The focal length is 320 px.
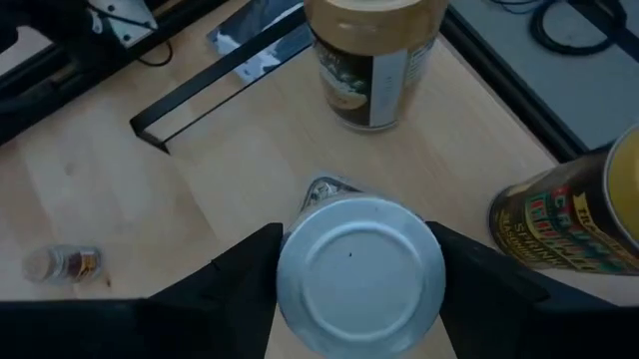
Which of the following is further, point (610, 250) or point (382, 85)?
point (382, 85)

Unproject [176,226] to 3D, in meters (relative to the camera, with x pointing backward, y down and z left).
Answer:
(-0.366, 0.053, 0.166)

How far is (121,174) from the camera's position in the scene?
0.391 metres

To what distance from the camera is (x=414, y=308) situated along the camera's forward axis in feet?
0.268

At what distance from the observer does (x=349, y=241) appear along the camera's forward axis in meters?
0.082

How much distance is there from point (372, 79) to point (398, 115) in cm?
5.4

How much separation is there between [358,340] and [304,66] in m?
0.189

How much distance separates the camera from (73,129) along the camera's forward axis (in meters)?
0.416

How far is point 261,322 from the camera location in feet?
0.262

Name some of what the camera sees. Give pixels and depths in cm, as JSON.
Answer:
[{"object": "silver lid", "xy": [360, 261], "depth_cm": 8.2}]

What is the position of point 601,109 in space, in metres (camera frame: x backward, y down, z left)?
(-1.091, -0.243, -0.952)

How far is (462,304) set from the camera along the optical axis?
0.262 feet

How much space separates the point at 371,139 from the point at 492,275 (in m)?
0.146

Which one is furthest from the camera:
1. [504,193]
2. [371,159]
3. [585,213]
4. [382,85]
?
[371,159]

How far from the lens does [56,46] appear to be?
423 mm

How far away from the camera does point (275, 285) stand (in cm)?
9.1

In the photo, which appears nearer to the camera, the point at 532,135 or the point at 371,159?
the point at 371,159

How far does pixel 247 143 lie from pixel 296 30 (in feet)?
0.291
